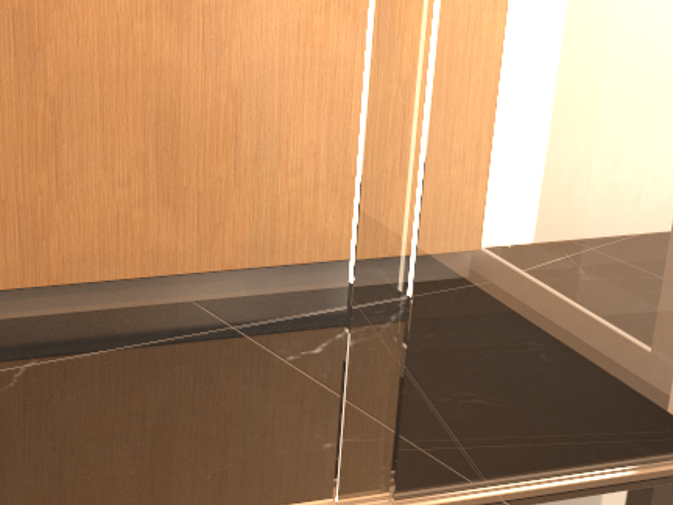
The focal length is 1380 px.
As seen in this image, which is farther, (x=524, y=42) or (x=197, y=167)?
(x=197, y=167)

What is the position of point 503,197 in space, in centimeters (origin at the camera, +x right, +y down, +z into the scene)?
(31, -10, 269)

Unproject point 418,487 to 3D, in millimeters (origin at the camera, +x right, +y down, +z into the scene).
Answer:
(168, 480, 2832)

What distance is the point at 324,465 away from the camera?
9.90ft

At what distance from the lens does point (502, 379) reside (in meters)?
2.83

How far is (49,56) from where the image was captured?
350 centimetres

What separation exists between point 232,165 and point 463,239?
4.12 feet

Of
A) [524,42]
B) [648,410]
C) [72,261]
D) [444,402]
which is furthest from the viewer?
[72,261]

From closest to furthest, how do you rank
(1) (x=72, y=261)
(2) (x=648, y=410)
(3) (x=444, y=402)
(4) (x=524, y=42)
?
1. (4) (x=524, y=42)
2. (3) (x=444, y=402)
3. (2) (x=648, y=410)
4. (1) (x=72, y=261)

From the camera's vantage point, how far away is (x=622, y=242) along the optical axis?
2.84 meters

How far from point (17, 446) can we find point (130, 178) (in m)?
0.95

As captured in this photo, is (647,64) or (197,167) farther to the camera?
(197,167)

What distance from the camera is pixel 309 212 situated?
3.95 meters

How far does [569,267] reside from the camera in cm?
281

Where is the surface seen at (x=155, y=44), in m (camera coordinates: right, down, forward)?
(-0.47, -0.54, 3.61)

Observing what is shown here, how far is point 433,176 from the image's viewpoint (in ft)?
8.58

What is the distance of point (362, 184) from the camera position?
102 inches

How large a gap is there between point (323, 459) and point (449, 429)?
0.36 m

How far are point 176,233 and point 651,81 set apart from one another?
4.91 ft

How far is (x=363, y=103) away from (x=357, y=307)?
0.39 metres

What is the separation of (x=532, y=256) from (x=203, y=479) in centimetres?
83

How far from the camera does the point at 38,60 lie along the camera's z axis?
349cm

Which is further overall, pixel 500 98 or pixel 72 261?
pixel 72 261
